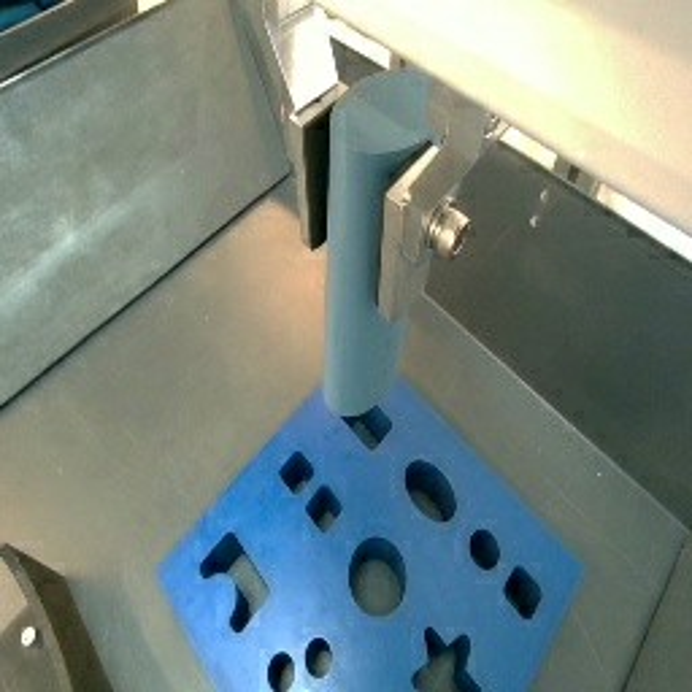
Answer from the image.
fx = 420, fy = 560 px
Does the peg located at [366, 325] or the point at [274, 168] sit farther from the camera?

The farther one is the point at [274, 168].

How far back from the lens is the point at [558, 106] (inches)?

Roughly 2.4 inches from the viewpoint.

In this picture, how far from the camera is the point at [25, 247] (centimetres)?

The camera is 42.0 centimetres from the point at [25, 247].

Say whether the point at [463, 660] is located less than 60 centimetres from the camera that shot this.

Yes

